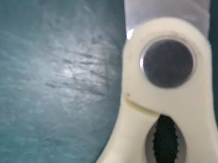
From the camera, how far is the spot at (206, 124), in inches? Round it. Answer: Somewhere near 3in.
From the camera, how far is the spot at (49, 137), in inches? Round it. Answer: Somewhere near 4in.
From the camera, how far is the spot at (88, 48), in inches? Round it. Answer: Somewhere near 3in.
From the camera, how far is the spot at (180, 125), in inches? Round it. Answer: Somewhere near 3in.
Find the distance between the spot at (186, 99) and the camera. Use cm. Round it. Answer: It's 6cm away.
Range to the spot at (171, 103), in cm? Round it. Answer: 7cm from the camera.
